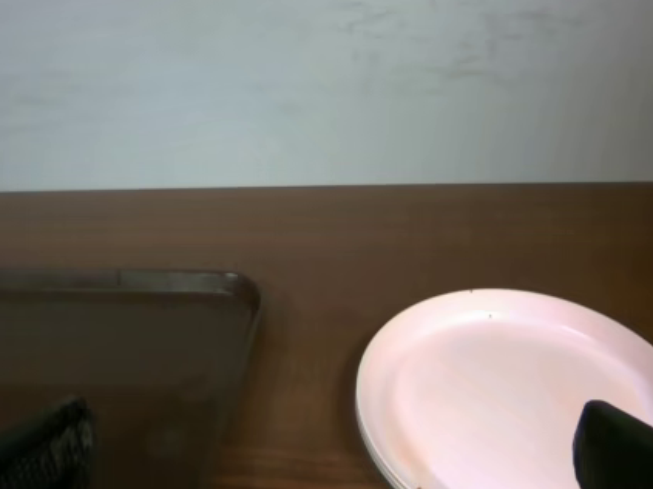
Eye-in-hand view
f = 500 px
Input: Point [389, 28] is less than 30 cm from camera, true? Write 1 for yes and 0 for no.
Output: 0
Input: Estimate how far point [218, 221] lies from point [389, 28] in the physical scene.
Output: Close to 282 mm.
